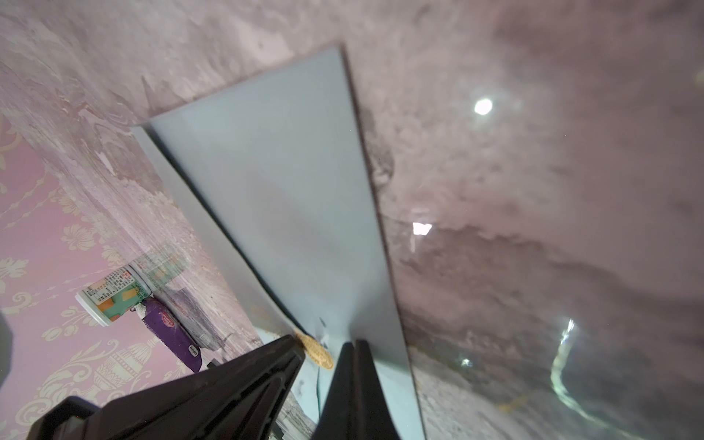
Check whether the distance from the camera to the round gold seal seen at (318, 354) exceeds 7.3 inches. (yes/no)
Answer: No
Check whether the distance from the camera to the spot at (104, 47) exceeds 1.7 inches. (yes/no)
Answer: Yes
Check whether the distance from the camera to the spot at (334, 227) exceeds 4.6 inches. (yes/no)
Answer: No
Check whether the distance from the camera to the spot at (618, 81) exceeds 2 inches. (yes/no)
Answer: No
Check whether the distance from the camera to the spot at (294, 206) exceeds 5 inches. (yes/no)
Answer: No
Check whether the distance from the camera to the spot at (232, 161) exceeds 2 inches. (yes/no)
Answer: Yes
